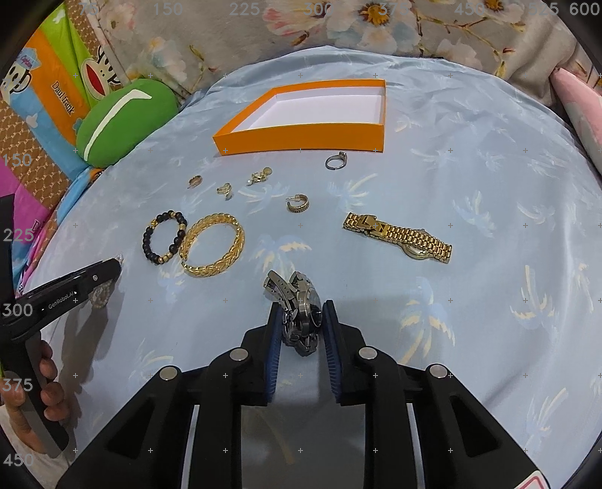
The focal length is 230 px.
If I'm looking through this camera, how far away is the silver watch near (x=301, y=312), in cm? 11.1 centimeters.
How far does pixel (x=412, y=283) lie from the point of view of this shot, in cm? 12.7 centimeters.
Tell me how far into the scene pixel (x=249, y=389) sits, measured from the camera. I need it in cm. 6.3 centimeters.
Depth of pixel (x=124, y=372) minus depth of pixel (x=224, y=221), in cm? -7.1 centimeters.
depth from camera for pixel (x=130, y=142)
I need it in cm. 46.8 centimeters.
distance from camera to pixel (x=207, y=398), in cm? 5.3 centimeters.
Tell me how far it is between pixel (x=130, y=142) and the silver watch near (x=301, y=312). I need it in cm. 68.9 centimeters.
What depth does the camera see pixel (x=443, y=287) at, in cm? 12.0 centimeters.
